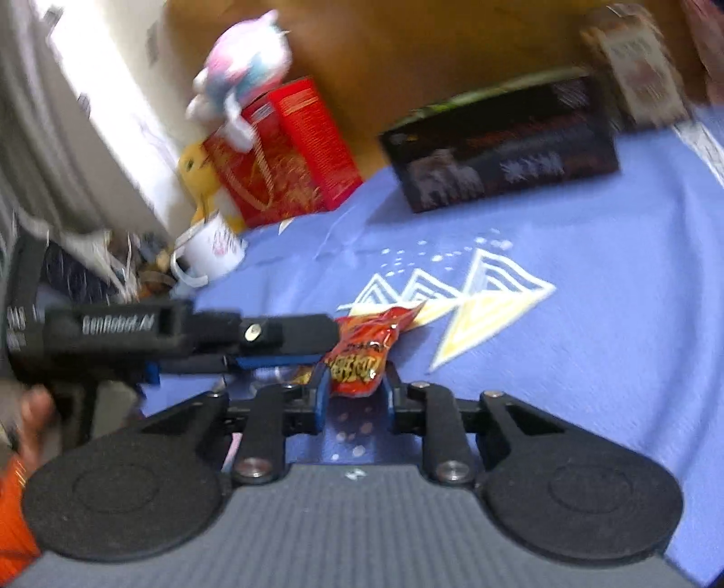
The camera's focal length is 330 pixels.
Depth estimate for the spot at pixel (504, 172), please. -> 249 mm
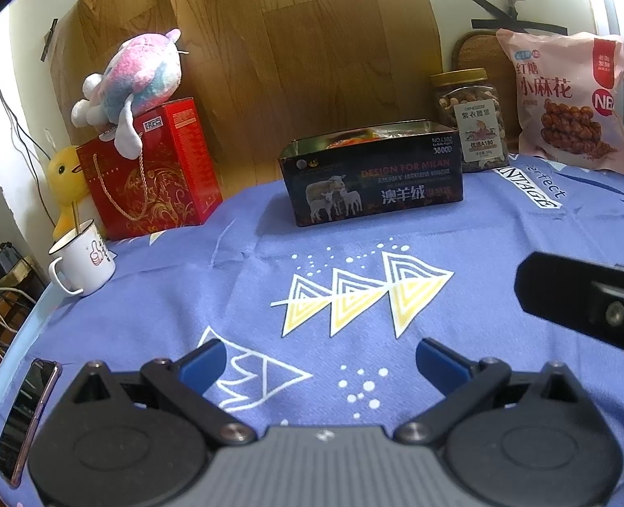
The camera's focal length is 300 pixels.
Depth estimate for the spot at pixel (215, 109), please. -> 467 mm
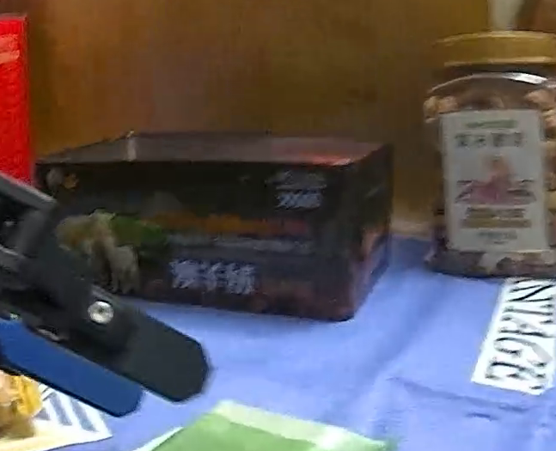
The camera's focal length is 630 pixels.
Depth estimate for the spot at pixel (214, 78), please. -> 549 mm
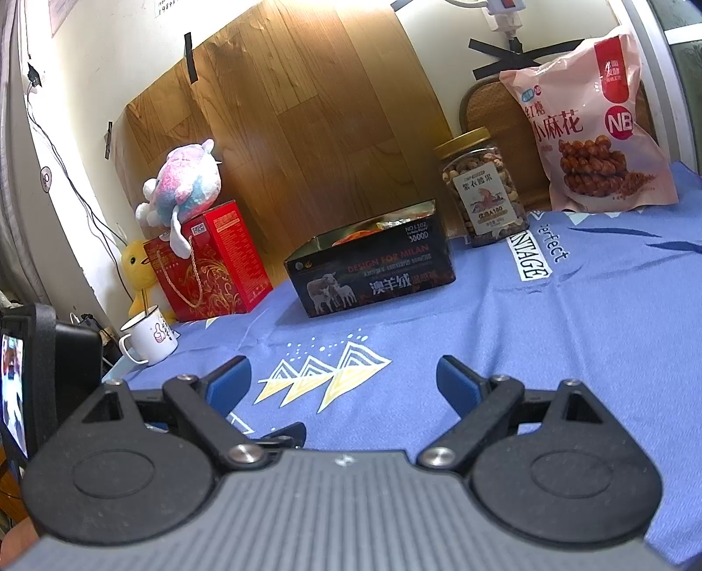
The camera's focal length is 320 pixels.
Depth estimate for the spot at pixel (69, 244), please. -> 659 mm
